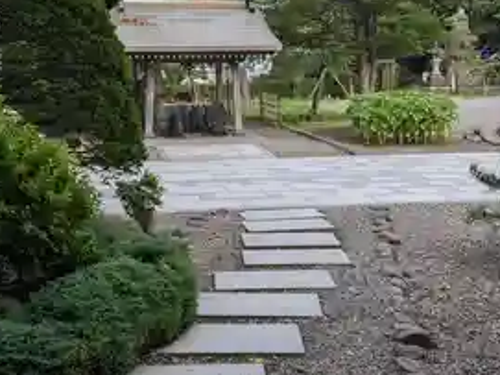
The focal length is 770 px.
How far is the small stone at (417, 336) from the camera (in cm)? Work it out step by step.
Opposite edges: (394, 333), (437, 343)
Real size ≈ 23.0 cm
Size in pixels = √((437 - 394)² + (343 - 333)²) = 44 px
Depth = focal length × real size / size in pixels = 770 × 23.0 / 44 = 402.5 cm
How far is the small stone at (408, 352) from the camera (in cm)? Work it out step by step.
Opposite edges: (394, 349), (426, 353)
Real size ≈ 16.3 cm
Size in pixels = √((426 - 394)² + (353 - 349)²) = 32 px
Depth = focal length × real size / size in pixels = 770 × 16.3 / 32 = 392.2 cm
